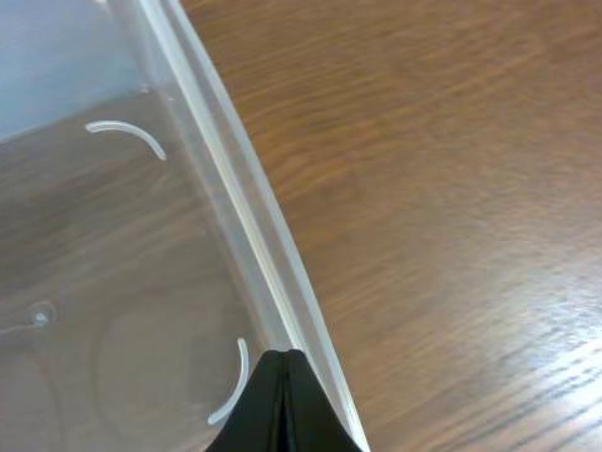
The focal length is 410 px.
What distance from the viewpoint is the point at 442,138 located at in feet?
0.697

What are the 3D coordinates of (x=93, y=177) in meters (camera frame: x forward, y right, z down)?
(0.189, -0.098, -0.023)

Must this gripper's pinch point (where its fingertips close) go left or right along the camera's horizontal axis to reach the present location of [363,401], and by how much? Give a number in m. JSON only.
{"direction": "right", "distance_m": 0.033}

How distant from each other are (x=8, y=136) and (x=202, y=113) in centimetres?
9.2

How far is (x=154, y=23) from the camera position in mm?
202

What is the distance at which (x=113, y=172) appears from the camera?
0.625 ft

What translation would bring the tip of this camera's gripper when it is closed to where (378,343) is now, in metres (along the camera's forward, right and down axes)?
(0.100, 0.041, 0.022)

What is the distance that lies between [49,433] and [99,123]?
142 millimetres

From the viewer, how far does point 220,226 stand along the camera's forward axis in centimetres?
19.3

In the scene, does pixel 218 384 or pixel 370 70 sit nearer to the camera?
pixel 218 384

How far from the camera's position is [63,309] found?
180 mm

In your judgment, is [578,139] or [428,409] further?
[578,139]

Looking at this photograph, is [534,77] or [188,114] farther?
[534,77]

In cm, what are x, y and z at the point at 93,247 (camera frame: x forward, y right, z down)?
(18.5, -9.6, 1.0)

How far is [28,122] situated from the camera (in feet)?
0.620

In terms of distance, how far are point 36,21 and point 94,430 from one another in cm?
19.6

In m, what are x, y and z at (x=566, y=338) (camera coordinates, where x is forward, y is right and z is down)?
(0.206, 0.132, 0.056)

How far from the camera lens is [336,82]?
0.210 meters

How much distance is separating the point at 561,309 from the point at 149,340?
0.201 meters

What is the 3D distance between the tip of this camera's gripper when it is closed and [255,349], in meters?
0.097

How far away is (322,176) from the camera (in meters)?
0.202

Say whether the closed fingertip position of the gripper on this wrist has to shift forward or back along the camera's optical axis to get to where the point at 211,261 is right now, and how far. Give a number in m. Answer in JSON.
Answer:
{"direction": "forward", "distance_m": 0.095}

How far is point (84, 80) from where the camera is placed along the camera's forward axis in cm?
19.5

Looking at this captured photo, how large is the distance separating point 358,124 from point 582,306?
0.146 metres

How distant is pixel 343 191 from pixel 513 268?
94mm
